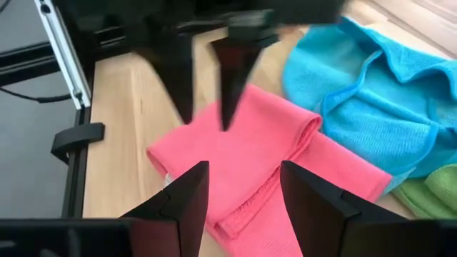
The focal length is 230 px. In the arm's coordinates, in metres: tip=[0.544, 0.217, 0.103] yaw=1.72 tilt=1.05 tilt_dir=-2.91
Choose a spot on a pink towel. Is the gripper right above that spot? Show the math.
Pink towel: pixel (243, 154)
Going straight down, the gripper lands at: (256, 228)
Error right in the picture ≈ -0.008 m
Error up in the picture ≈ 0.066 m
Picture right, in the arm's axes = (cos(yaw), sin(yaw)) = (cos(1.72), sin(1.72)) = (-0.149, 0.989)
Picture up, in the arm's axes = (-sin(yaw), cos(yaw)) = (-0.989, -0.149)
Move = error right · picture right + error up · picture up = -0.008 · (-0.149, 0.989) + 0.066 · (-0.989, -0.149) = (-0.064, -0.018) m
Goal = tip + move = (0.544, 0.217) + (-0.064, -0.018) = (0.480, 0.199) m
Length of the move = √((-0.064)² + (-0.018)²) = 0.066 m
Lined up (within 0.02 m)? 0.066 ≥ 0.02, so no
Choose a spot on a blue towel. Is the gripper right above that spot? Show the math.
Blue towel: pixel (371, 78)
Going straight down, the gripper lands at: (256, 228)
Error right in the picture ≈ 0.151 m
Error up in the picture ≈ 0.167 m
Picture right, in the arm's axes = (cos(yaw), sin(yaw)) = (cos(1.72), sin(1.72)) = (-0.149, 0.989)
Picture up, in the arm's axes = (-sin(yaw), cos(yaw)) = (-0.989, -0.149)
Move = error right · picture right + error up · picture up = 0.151 · (-0.149, 0.989) + 0.167 · (-0.989, -0.149) = (-0.188, 0.124) m
Goal = tip + move = (0.544, 0.217) + (-0.188, 0.124) = (0.356, 0.341) m
Length of the move = √((-0.188)² + 0.124²) = 0.225 m
Lined up (within 0.02 m)? 0.225 ≥ 0.02, so no
